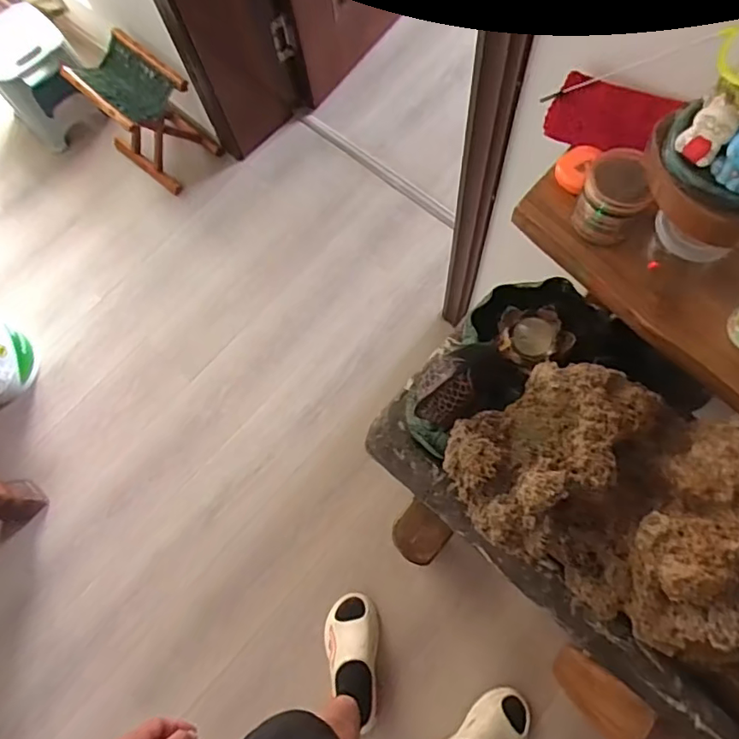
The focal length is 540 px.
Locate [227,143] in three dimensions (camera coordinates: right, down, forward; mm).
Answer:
(-408, -653, 1569)

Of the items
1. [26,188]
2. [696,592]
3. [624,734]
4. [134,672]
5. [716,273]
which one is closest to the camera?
[696,592]

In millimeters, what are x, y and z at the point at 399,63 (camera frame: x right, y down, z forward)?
(96, -963, 1712)

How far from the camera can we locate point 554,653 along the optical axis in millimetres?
1191

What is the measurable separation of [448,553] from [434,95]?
1.35 metres

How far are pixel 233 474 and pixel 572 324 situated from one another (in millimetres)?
926

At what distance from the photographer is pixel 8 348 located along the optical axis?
4.364 feet

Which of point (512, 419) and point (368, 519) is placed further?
point (368, 519)

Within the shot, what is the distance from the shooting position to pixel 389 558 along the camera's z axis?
1.27 meters

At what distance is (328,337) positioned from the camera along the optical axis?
1.48 meters

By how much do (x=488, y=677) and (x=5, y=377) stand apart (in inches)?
51.95

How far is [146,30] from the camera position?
1.35 metres

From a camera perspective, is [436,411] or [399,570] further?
[399,570]

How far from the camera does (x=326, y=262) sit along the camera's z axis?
1550 millimetres

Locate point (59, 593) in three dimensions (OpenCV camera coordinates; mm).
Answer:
(-722, 521, 1267)

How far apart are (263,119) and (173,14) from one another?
1.357 feet

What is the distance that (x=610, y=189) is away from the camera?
514 mm

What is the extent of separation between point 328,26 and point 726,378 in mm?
1505

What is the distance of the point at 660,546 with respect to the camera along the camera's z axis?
1.544 feet

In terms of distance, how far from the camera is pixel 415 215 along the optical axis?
1.57m

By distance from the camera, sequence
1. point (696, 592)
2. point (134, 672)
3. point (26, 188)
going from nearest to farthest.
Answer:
point (696, 592) < point (134, 672) < point (26, 188)

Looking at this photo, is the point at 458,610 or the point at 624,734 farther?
the point at 458,610

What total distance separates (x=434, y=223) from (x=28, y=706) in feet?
5.05
